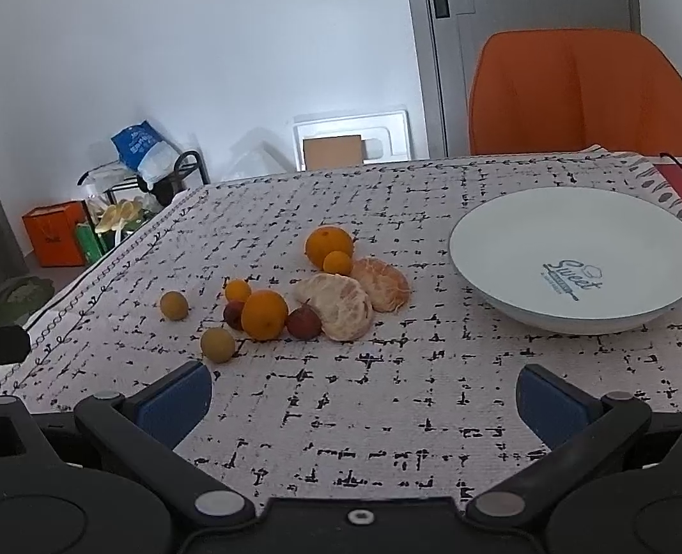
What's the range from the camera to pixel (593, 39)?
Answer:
The depth is 767 millimetres.
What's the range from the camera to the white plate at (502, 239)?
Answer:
The depth is 395 millimetres.
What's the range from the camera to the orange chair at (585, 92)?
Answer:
The depth is 788 millimetres.
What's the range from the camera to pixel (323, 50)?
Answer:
The depth is 1713 millimetres.
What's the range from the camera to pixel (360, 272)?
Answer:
The depth is 401 millimetres.
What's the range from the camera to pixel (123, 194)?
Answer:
The depth is 2053 millimetres.
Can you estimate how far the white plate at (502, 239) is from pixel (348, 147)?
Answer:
It's about 1530 millimetres.
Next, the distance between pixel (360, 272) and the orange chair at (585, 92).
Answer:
About 691 millimetres.
